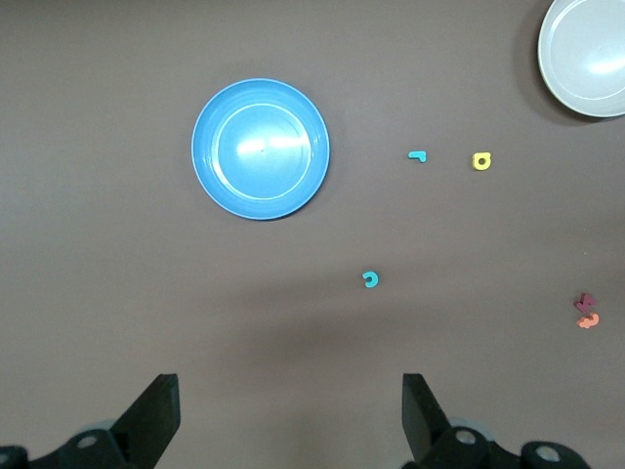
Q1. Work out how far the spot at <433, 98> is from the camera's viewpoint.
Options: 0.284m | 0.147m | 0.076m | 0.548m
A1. 0.548m

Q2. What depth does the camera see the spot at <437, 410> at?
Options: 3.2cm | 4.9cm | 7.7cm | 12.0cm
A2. 12.0cm

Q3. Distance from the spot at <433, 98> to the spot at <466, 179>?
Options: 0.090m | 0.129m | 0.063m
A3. 0.129m

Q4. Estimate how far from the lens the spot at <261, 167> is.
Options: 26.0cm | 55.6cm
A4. 55.6cm

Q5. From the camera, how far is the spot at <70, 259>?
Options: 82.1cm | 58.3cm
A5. 58.3cm

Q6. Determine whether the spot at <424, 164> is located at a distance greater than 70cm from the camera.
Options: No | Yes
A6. No

